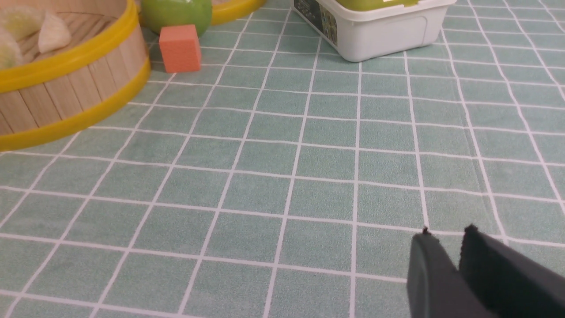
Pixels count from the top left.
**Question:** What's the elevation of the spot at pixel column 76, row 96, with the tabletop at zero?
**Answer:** about 3.2 centimeters

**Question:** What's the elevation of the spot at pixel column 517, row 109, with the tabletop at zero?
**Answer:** about 0.0 centimeters

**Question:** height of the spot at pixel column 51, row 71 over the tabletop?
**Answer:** about 6.0 centimeters

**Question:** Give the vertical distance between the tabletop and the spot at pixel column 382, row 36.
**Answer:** about 3.0 centimeters

